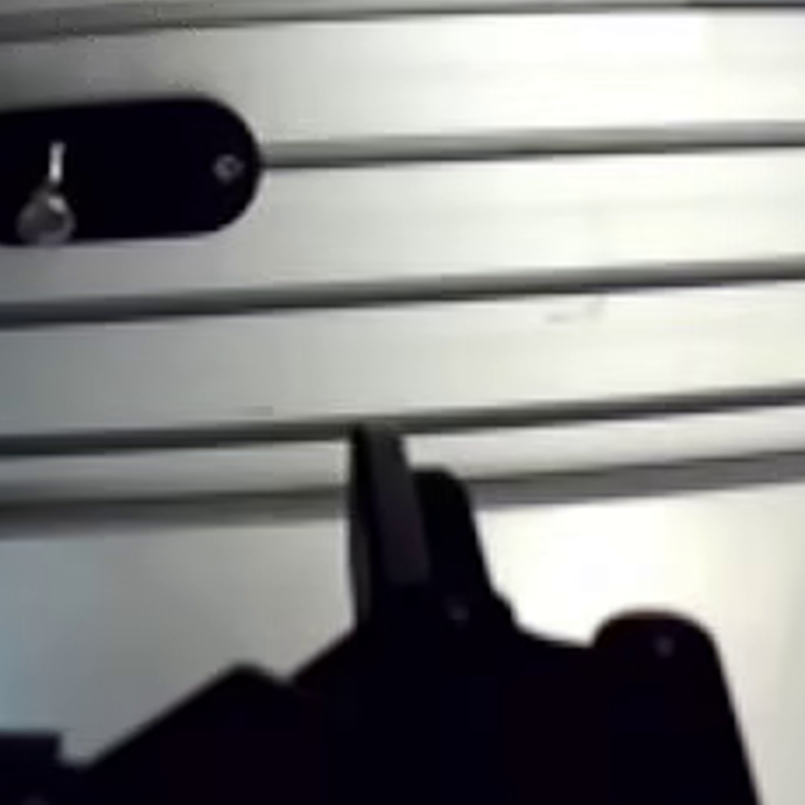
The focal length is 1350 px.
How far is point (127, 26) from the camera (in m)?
0.440
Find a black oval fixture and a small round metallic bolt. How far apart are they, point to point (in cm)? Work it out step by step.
Black oval fixture: at (113, 169), depth ≈ 43.4 cm
Small round metallic bolt: at (47, 222), depth ≈ 40.1 cm
Difference across the image ≈ 2.5 cm
Depth difference = 43.4 - 40.1 = 3.3 cm
Distance = √(difference across the image² + depth difference²) = √(2.5² + 3.3²) = 4.1 cm
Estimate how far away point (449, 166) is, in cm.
45.4
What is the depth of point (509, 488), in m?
0.488
